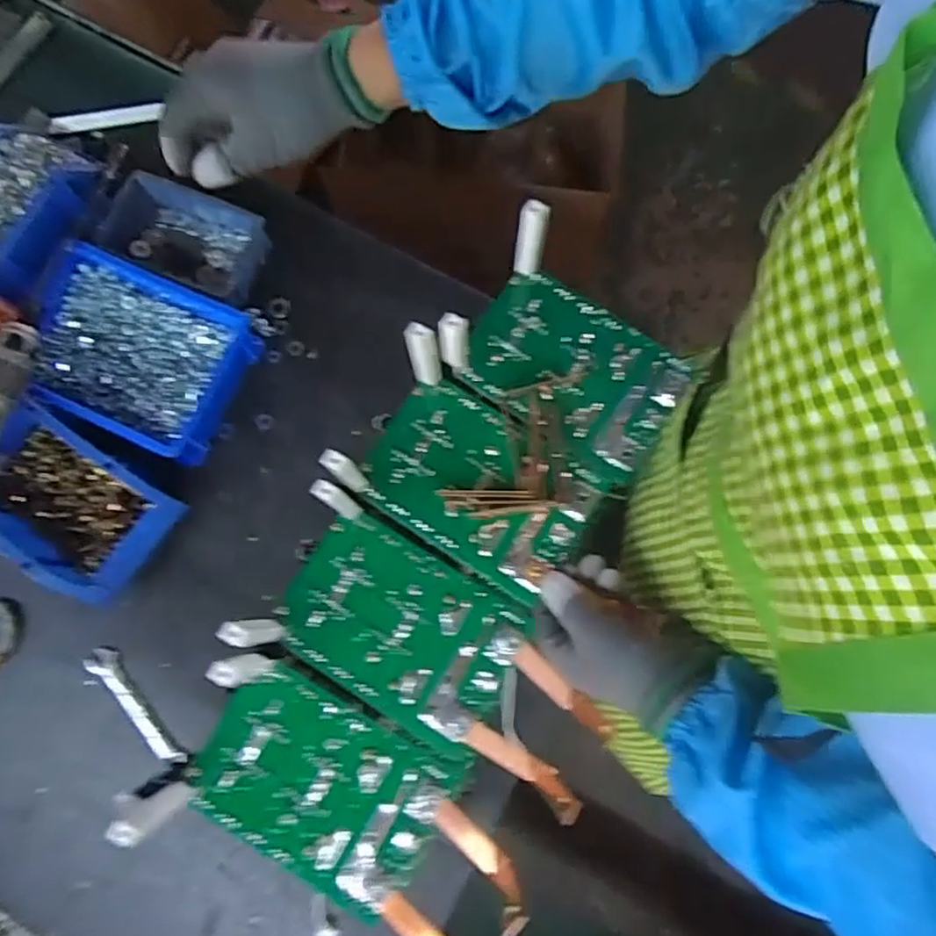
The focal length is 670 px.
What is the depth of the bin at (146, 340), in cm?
63.7
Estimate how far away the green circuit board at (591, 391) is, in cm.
52.4
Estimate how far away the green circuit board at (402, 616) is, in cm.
48.7
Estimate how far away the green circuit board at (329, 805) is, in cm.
46.8
